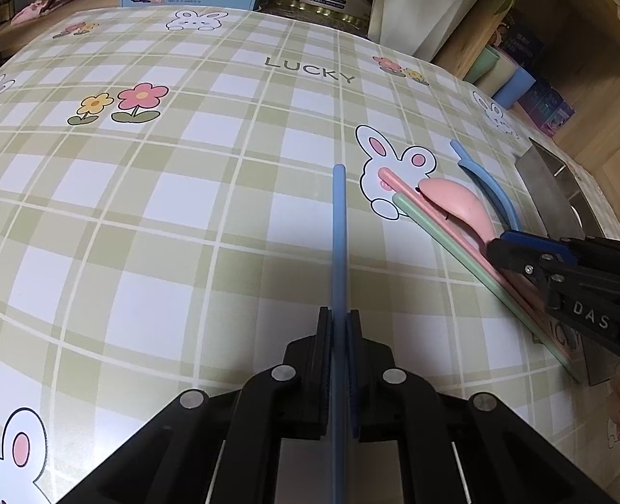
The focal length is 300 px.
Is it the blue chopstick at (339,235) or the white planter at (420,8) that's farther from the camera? The white planter.
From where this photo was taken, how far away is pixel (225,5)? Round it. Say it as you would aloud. Thirty-six centimetres.
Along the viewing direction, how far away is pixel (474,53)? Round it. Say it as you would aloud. Thirty-four centimetres.
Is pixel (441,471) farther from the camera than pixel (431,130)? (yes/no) No.
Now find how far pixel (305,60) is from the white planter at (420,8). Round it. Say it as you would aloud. Twenty-three centimetres.
